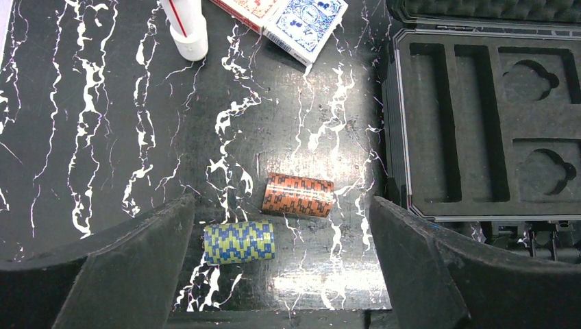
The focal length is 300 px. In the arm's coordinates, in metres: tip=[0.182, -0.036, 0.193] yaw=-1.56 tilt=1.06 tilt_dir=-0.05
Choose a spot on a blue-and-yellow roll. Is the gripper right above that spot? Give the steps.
Blue-and-yellow roll: pixel (238, 242)
Where the gripper would land: (266, 213)
Error right in the image ≈ -0.027 m
Error up in the image ≈ -0.030 m
Image right, in the arm's axes = (cos(yaw), sin(yaw)) = (cos(-1.56), sin(-1.56)) = (0.011, -1.000)
Image up, in the arm's axes = (-sin(yaw), cos(yaw)) = (1.000, 0.011)
Move = error right × image right + error up × image up = -0.027 × (0.011, -1.000) + (-0.030) × (1.000, 0.011) = (-0.030, 0.027) m
Goal = tip + move = (0.182, -0.036) + (-0.030, 0.027) = (0.152, -0.009) m
Distance to move = √((-0.030)² + 0.027²) = 0.040 m
Lined up (within 0.02 m)? 0.040 ≥ 0.02, so no
